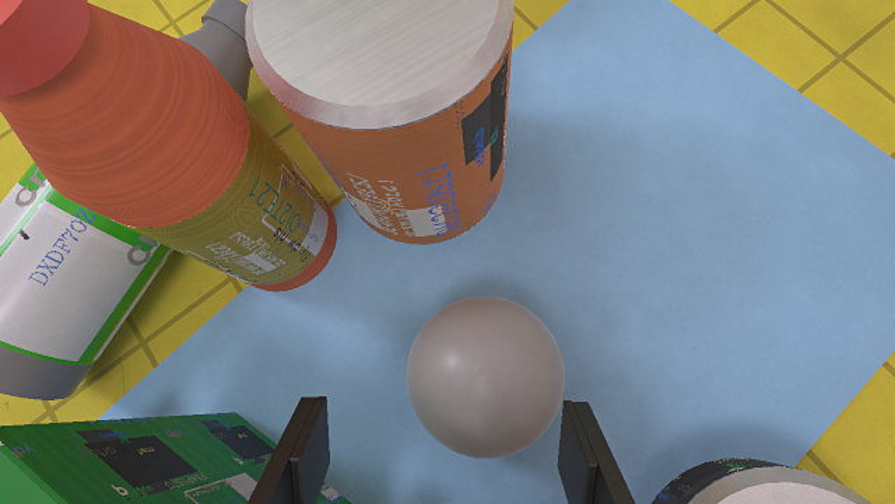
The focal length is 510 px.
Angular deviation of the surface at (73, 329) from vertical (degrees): 18
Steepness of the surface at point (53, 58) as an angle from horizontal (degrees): 90
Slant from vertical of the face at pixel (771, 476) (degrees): 47
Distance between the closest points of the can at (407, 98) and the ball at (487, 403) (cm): 3.2
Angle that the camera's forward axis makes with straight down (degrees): 17
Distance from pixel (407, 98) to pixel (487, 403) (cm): 9.3
